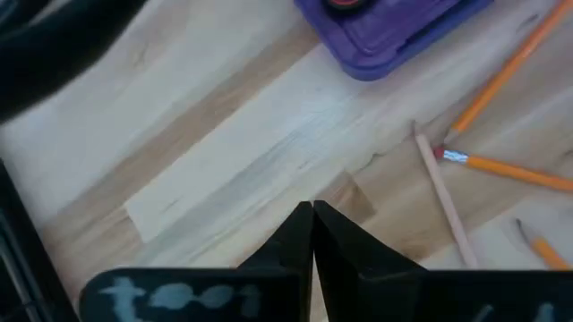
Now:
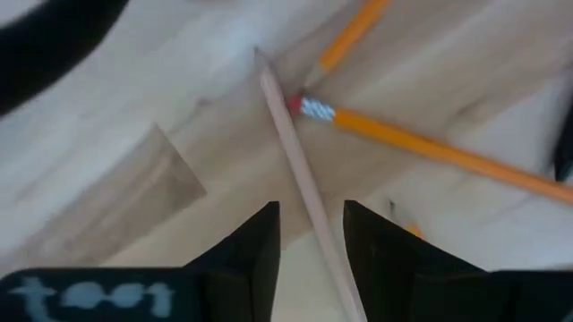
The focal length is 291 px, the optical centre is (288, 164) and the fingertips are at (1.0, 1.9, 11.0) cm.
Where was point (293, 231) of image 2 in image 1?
[439, 244]
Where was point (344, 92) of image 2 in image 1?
[471, 145]
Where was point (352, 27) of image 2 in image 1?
[473, 105]
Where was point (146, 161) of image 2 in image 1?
[336, 192]
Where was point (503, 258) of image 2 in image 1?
out of view
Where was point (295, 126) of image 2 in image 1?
[439, 167]
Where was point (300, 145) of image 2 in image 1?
[443, 180]
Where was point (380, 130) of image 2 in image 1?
[503, 167]
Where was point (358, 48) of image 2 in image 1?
[479, 117]
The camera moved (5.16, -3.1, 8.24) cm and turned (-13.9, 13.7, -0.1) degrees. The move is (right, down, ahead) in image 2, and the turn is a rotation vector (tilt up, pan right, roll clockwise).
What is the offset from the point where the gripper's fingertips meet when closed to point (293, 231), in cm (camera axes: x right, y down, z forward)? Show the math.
In image 1: (439, 244)
Lens distortion: small
With the camera's turn undone = (439, 244) rotated by (13.9, -13.7, 0.1) degrees = (355, 168)
Parallax in y = 168 − 231 = -63 px
Pixels from centre = 168 − 164 = 4 px
Depth = (focal length × move down − pixels from centre × move ahead) ÷ parallax = (291 × (-3.1) − 4 × 8.24) ÷ (-63) = (-902.1 − 32.96) ÷ (-63) = -935.06 ÷ (-63) = 14.8 cm
Right of the camera = (x − centre x) × depth ÷ focal length = (293 − 288) × 14.8 ÷ 291 = 0.3 cm
Down from the camera = (y − centre y) × depth ÷ focal length = (231 − 164) × 14.8 ÷ 291 = 3.4 cm
Offset = (right, down, depth) − fingertips = (0.3, 3.4, 14.8) − (1.0, 1.9, 11.0) = (-0.7, 1.5, 3.8) cm
Between the fingers? no
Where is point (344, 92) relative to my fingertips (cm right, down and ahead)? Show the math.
In image 1: (471, 145)
Lens distortion: small
With the camera's turn undone = (471, 145) rotated by (13.9, -13.7, 0.1) degrees = (391, 78)
Parallax in x = 391 − 344 = 47 px
Pixels from centre = 391 − 288 = 103 px
Depth = (focal length × move right − pixels from centre × move ahead) ÷ parallax = (291 × 5.16 − 103 × 8.24) ÷ 47 = (1501.56 − 848.72) ÷ 47 = 652.84 ÷ 47 = 13.9 cm
Right of the camera = (x − centre x) × depth ÷ focal length = (344 − 288) × 13.9 ÷ 291 = 2.7 cm
Down from the camera = (y − centre y) × depth ÷ focal length = (92 − 164) × 13.9 ÷ 291 = -3.4 cm
Offset = (right, down, depth) − fingertips = (2.7, -3.4, 13.9) − (1.0, 1.9, 11.0) = (1.7, -5.3, 2.9) cm
Between the fingers? no
